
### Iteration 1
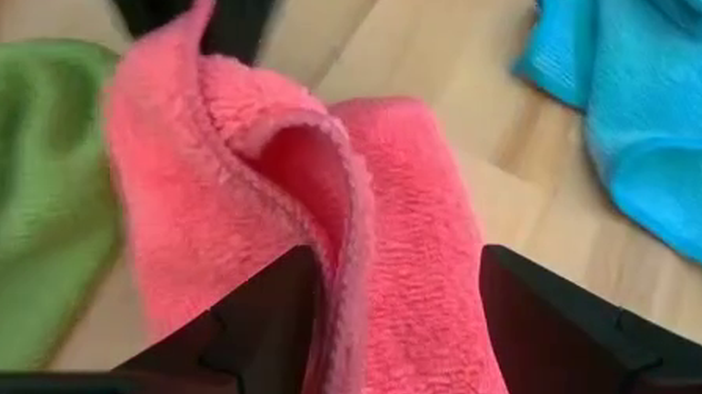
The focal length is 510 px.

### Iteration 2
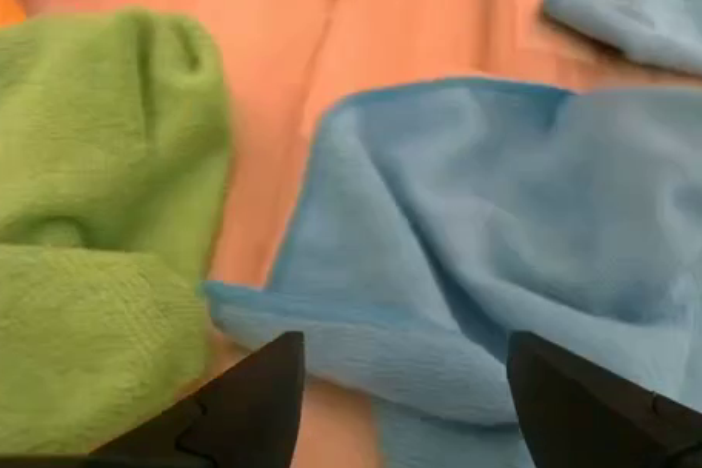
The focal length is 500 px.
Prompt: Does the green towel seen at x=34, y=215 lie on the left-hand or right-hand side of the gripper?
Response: left

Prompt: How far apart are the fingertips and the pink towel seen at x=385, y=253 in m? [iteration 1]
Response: 0.034

